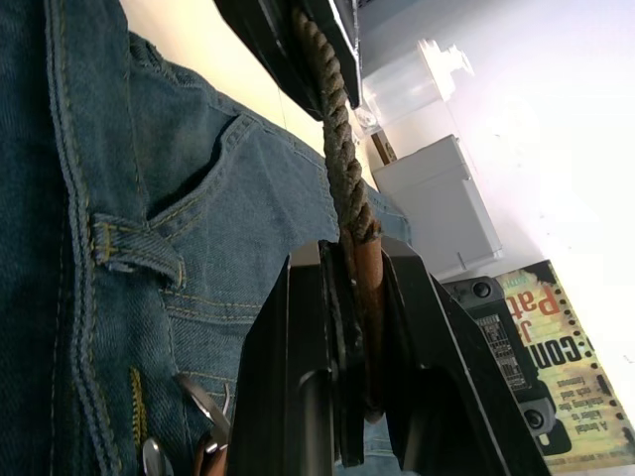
**Between the spot at pixel x=147, y=313 and the spot at pixel x=131, y=417, what's the distance? Use cm. Round it. Format: JSON**
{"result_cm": 3}

**Looking at this photo, what's the depth of the spot at pixel x=147, y=313? Use cm. Round it. Format: JSON**
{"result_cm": 13}

**Say how far the spot at pixel x=175, y=175 is from the spot at pixel x=321, y=226. Use cm. Round it. Format: JSON**
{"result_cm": 16}

**With the spot at pixel x=206, y=103 as zero, what's the depth of the spot at pixel x=321, y=226? Use cm. Round it. Format: JSON**
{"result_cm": 9}

**Based on this photo, what's the distance between the spot at pixel x=581, y=370 and the spot at pixel x=169, y=419? Use cm. Round it. Format: JSON**
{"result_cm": 56}

**How much distance separates the camera from the spot at pixel x=175, y=175? Use cm. Round it. Format: JSON**
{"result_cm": 18}

**What's farther from the viewpoint: the spot at pixel x=169, y=419 or the spot at pixel x=581, y=370? Format: JSON**
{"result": "spot at pixel x=581, y=370"}

**Quick one: depth of the spot at pixel x=131, y=417? Use cm. Round it. Format: JSON**
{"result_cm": 11}

